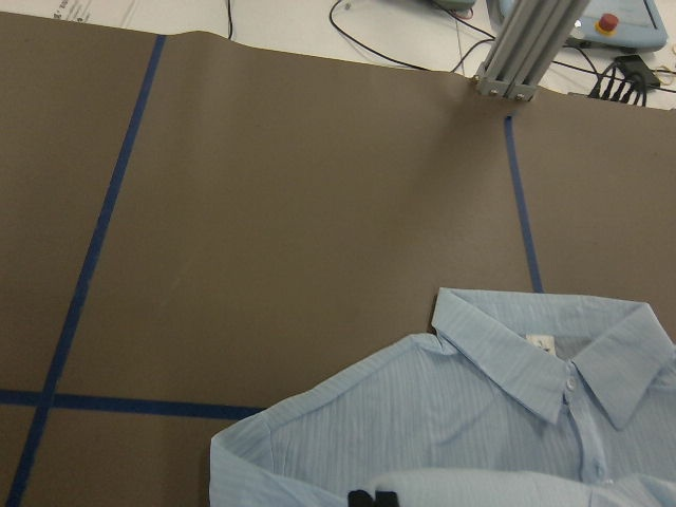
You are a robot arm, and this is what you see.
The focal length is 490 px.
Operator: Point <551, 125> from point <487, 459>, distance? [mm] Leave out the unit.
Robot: 391
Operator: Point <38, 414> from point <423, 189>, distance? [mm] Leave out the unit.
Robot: 381
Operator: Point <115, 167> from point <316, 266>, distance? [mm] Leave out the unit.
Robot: 209
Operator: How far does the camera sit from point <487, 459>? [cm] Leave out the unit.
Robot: 37.5
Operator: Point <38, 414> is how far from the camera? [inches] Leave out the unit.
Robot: 13.7
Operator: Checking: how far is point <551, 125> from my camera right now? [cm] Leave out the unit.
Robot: 57.3
